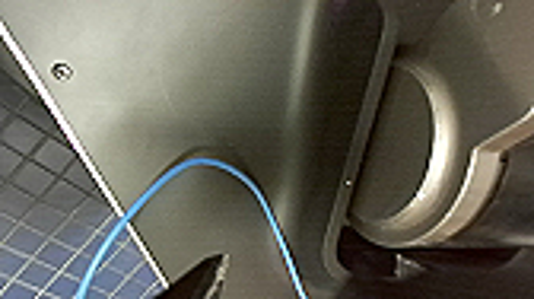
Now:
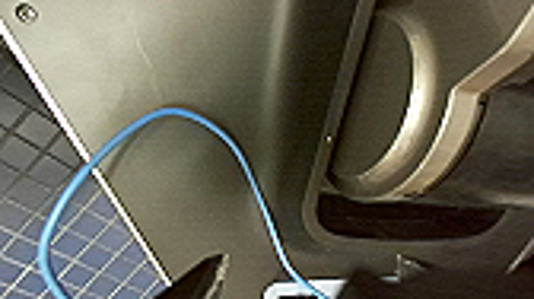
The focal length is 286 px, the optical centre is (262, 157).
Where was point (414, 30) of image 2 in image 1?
[434, 87]
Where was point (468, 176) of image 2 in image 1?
[491, 226]
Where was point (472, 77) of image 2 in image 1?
[492, 141]
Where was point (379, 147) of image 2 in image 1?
[402, 198]
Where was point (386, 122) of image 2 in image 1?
[407, 173]
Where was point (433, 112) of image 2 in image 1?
[456, 168]
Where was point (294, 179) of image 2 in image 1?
[313, 220]
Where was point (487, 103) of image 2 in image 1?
[508, 159]
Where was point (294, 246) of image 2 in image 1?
[314, 285]
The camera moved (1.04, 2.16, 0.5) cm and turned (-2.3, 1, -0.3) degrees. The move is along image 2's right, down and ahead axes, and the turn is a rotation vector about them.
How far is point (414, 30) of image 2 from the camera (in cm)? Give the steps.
Match in image 1: (434, 87)
Lens distortion: small
Without the rotation = (434, 87) rotated by (2.3, -1, 0.3) degrees = (429, 76)
Parallax in y = 76 - 30 = 46 px
Pixels from centre = 76 - 157 = -81 px
Depth = (focal length * move down - pixels from centre * move ahead) / parallax = (286 * 2.16 - (-81) * 0.5) / 46 = (617.76 - (-40.5)) / 46 = 658.26 / 46 = 14.3 cm
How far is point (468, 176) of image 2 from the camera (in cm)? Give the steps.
Match in image 1: (491, 226)
Lens distortion: small
Without the rotation = (491, 226) rotated by (2.3, -1, 0.3) degrees = (481, 214)
Parallax in y = 214 - 176 = 38 px
Pixels from centre = 214 - 157 = 57 px
Depth = (focal length * move down - pixels from centre * move ahead) / parallax = (286 * 2.16 - 57 * 0.5) / 38 = (617.76 - 28.5) / 38 = 589.26 / 38 = 15.5 cm
